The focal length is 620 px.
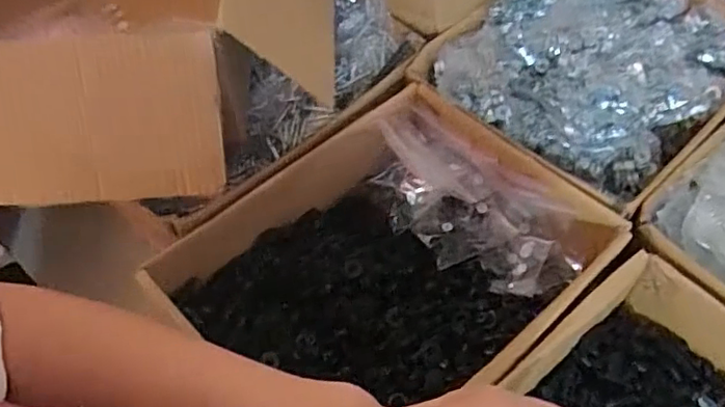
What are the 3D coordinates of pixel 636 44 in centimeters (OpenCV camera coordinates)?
(27.4, -15.9, 61.8)

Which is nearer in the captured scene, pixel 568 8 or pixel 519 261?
pixel 519 261

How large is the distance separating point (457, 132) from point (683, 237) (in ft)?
0.696

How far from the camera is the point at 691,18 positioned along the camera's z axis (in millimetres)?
636

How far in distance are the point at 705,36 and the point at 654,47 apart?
2.38 inches

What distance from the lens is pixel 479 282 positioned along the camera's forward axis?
560 mm

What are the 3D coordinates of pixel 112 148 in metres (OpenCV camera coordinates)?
(-0.228, -0.049, 0.577)

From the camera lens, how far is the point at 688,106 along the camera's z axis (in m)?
0.579

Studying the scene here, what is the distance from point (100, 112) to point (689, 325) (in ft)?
1.689

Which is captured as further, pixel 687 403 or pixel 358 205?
pixel 358 205

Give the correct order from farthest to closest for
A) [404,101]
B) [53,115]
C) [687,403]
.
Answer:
[404,101] → [53,115] → [687,403]

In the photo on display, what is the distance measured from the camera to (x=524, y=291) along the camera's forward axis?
0.548m

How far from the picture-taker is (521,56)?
0.636 metres

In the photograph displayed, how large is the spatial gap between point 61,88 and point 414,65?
1.045 feet

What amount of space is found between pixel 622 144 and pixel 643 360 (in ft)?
0.651

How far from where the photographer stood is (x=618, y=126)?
57.2 centimetres

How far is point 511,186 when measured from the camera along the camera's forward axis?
0.555m

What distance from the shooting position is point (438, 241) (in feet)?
1.908

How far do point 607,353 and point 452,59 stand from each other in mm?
321

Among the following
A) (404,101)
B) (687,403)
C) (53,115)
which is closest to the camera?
(687,403)

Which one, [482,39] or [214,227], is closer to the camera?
[214,227]

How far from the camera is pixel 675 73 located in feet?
1.969

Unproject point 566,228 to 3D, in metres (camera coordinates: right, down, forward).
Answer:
(0.183, 0.023, 0.552)
